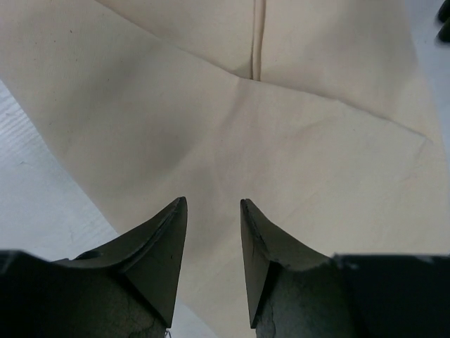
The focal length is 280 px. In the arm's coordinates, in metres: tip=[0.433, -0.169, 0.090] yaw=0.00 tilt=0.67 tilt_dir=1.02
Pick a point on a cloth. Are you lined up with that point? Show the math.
Cloth: at (150, 124)
Spot straight below the gripper: (181, 165)
Offset right in the picture ≈ -0.021 m
Offset up in the picture ≈ 0.032 m
Picture right, in the arm's axes = (cos(yaw), sin(yaw)) = (cos(0.00), sin(0.00)) = (1.000, 0.000)
Picture up, in the arm's axes = (-sin(yaw), cos(yaw)) = (0.000, 1.000)
Move = offset right * picture right + offset up * picture up = -0.021 * (1.000, 0.000) + 0.032 * (0.000, 1.000) = (-0.021, 0.032) m
Target = tip + move = (0.433, -0.169) + (-0.021, 0.032) = (0.412, -0.137) m
Distance to move = sqrt((-0.021)^2 + 0.032^2) = 0.038 m
Lined up (within 0.02 m)? 0.038 >= 0.02, so no
